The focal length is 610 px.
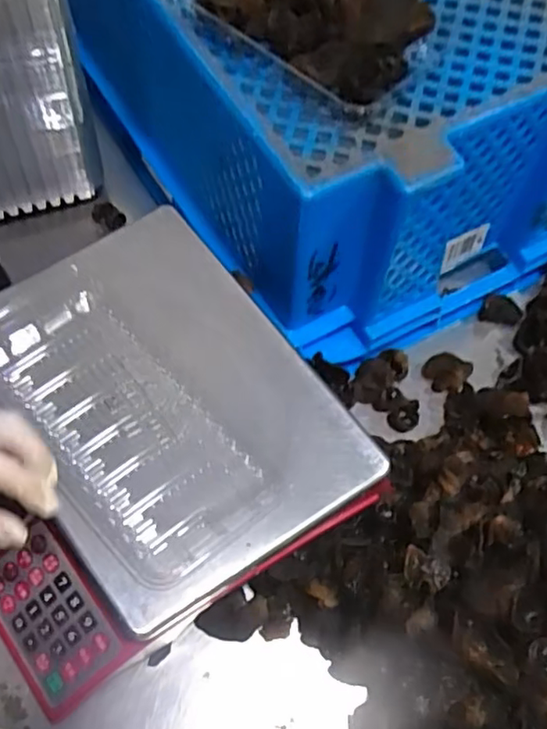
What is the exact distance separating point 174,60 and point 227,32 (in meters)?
0.072

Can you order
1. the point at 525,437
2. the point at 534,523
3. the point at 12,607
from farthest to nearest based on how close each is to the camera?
1. the point at 525,437
2. the point at 534,523
3. the point at 12,607

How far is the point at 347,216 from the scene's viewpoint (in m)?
0.527

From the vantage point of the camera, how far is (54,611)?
1.325 ft

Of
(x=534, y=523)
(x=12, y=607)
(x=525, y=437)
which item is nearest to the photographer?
(x=12, y=607)

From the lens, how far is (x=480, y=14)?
65.4 centimetres

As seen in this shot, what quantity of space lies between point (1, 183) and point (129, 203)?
5.23 inches

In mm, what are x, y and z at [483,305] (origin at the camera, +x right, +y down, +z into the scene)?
(202, -39, 661)

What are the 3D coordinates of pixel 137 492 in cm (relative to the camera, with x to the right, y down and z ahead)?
(-9.6, 9.4, 41.4)

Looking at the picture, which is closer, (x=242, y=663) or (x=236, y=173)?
(x=242, y=663)

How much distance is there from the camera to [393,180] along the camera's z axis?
1.683 ft

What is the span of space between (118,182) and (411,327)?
0.347 meters

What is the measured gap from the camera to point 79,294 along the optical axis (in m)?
0.506

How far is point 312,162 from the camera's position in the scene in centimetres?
52.1

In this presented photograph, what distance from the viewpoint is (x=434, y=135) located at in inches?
21.86

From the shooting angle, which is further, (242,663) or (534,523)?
(534,523)

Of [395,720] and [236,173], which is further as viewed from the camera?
[236,173]

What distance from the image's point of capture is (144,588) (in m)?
0.374

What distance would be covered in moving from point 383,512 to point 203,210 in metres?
0.359

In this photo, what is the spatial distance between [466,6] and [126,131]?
321mm

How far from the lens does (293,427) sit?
451mm

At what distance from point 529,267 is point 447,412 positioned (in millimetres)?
180

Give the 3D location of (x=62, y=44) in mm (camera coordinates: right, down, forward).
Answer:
(-179, -239, 604)
